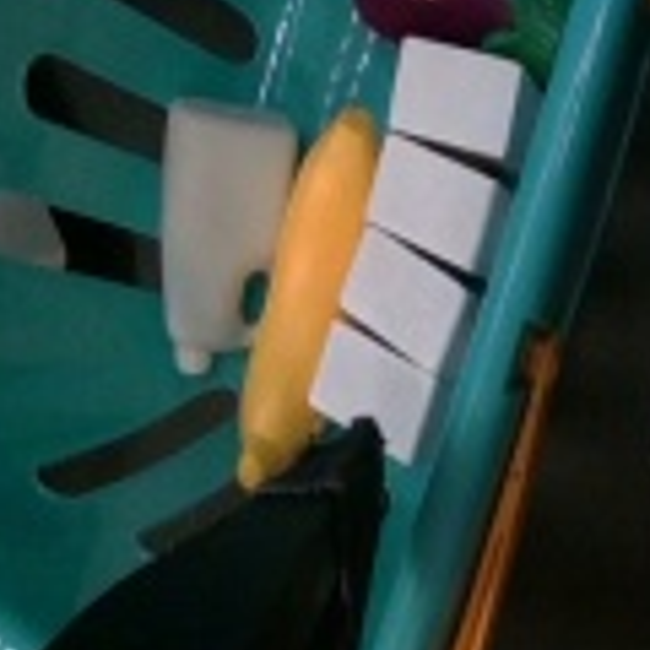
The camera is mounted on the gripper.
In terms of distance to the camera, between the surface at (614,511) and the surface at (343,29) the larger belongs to the surface at (343,29).
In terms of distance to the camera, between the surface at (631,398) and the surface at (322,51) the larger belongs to the surface at (322,51).
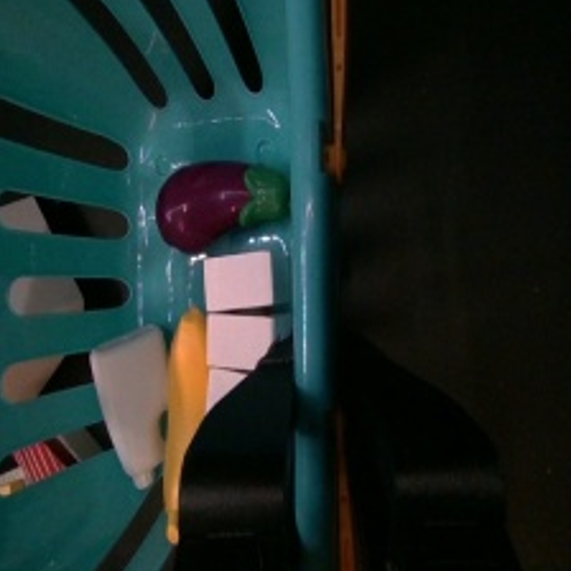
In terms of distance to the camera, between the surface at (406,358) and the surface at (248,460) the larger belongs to the surface at (406,358).
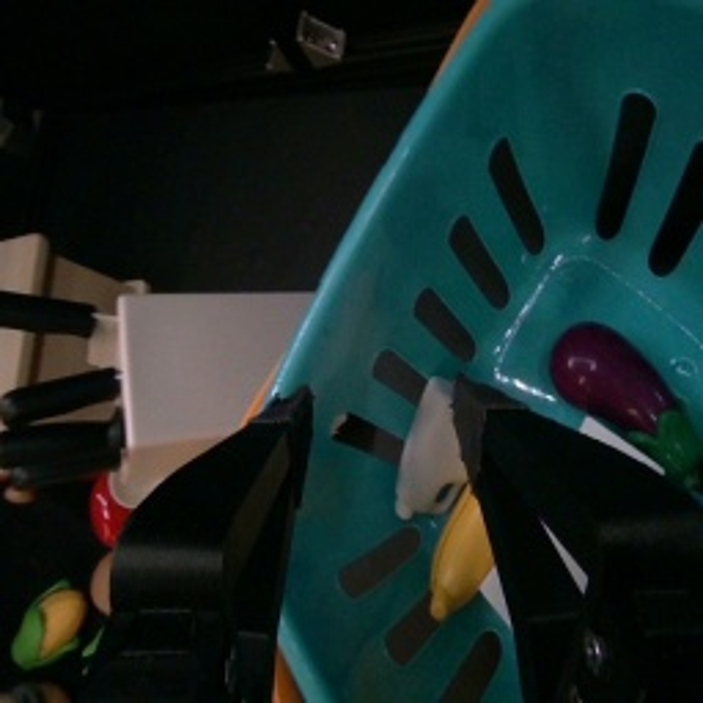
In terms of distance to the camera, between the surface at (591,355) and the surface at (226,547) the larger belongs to the surface at (591,355).
